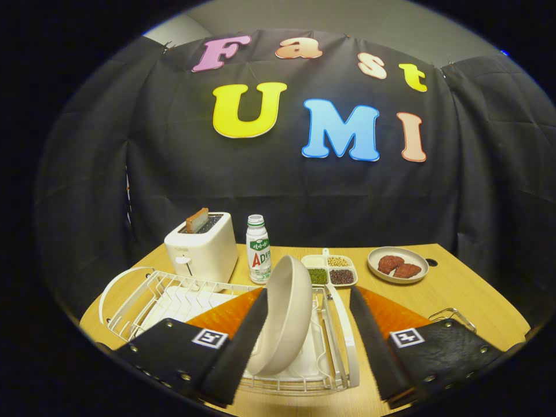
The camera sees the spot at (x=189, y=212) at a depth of 0.778 m.
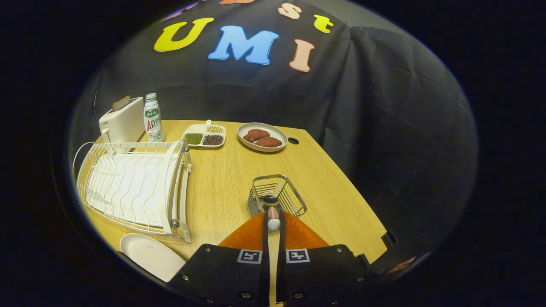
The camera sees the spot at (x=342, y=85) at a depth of 0.811 m.
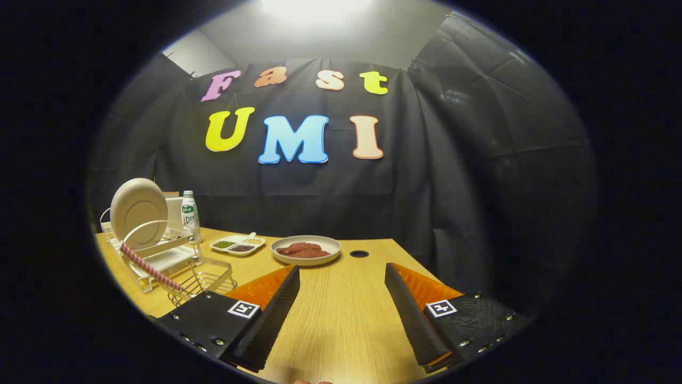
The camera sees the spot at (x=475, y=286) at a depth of 0.527 m.
